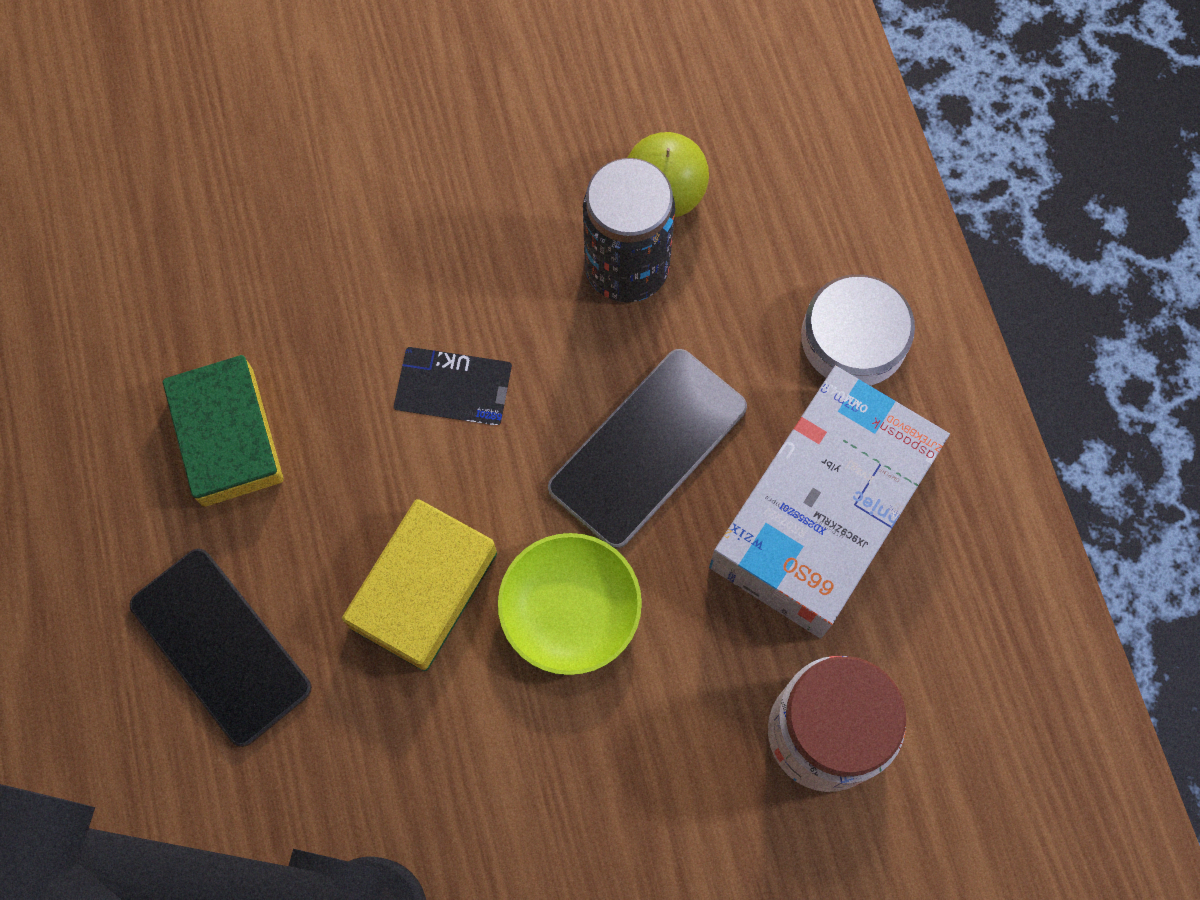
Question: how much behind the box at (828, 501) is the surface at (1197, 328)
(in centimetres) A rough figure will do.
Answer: 92

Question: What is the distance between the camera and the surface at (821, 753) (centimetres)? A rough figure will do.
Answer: 95

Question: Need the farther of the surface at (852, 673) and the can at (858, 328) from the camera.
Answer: can at (858, 328)

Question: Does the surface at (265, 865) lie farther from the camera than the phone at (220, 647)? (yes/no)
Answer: No

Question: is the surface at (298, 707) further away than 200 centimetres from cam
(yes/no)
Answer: No

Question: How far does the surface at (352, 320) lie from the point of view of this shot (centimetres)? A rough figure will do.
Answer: 116

